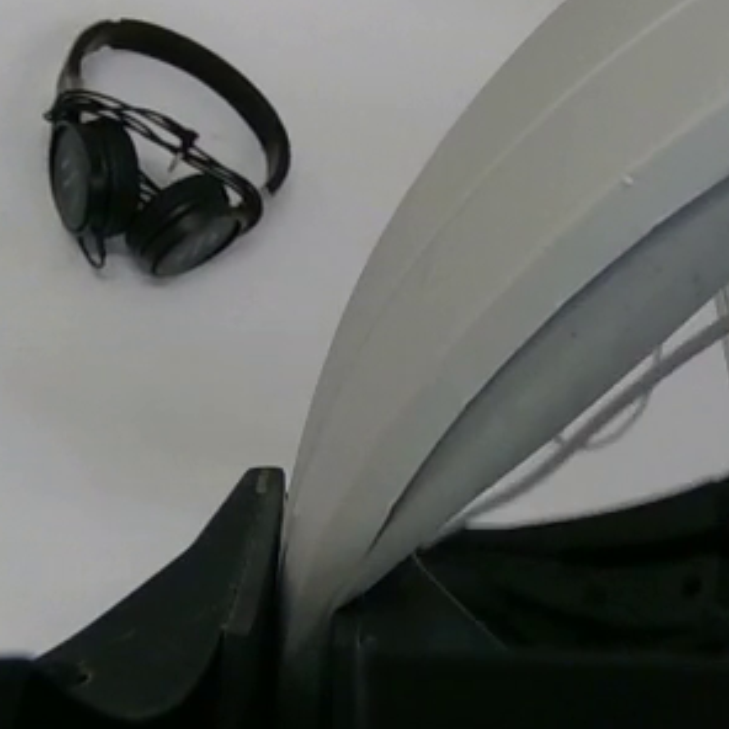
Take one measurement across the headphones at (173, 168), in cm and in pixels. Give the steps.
Physical size ≈ 13.5 cm
Edge pixels: (52, 108), (261, 212)
Apparent size = √((261 − 52)² + (212 − 108)²) = 233 px
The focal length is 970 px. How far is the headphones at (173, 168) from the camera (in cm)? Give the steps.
Distance = focal length × physical size / apparent size = 970 × 13.5 / 233 = 56.2 cm
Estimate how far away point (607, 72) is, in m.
0.080
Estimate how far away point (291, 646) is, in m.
0.098
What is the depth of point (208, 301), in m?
0.616
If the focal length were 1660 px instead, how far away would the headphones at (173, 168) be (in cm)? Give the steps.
Distance = focal length × physical size / apparent size = 1660 × 13.5 / 233 = 96.2 cm
